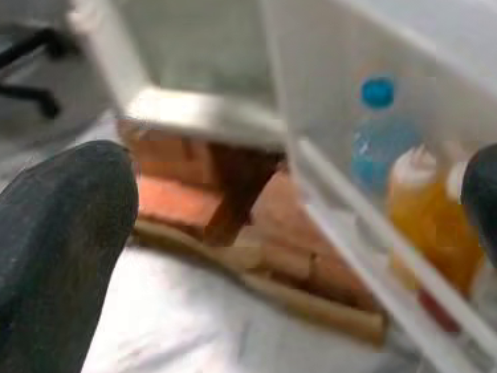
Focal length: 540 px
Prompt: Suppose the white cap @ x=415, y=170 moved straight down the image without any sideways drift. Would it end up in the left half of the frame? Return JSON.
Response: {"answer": "no"}

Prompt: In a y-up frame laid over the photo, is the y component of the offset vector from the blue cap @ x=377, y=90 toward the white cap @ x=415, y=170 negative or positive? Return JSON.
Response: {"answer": "negative"}

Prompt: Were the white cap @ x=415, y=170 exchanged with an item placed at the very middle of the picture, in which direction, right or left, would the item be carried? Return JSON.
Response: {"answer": "right"}

